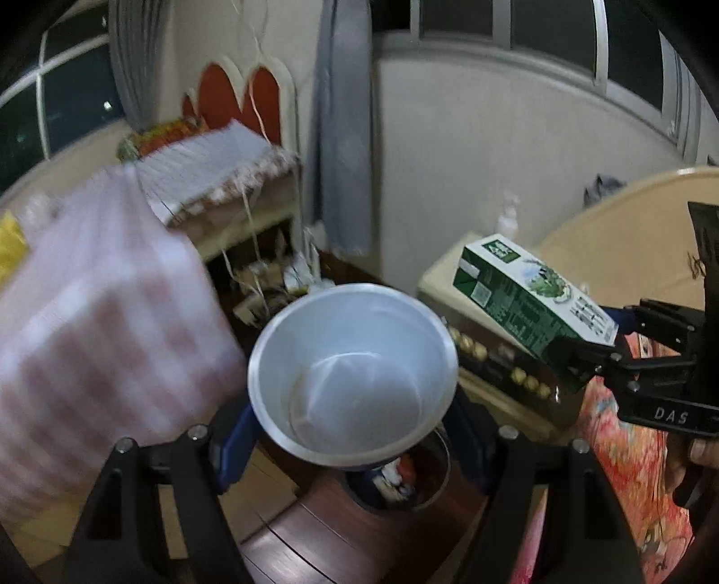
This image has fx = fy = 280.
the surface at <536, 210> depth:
22.6 inches
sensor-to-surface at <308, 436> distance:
4.4 inches
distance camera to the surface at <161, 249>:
4.3 inches
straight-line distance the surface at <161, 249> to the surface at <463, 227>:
32.1 inches
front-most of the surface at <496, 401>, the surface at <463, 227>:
The surface at <496, 401>
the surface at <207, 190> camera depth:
31.5 inches
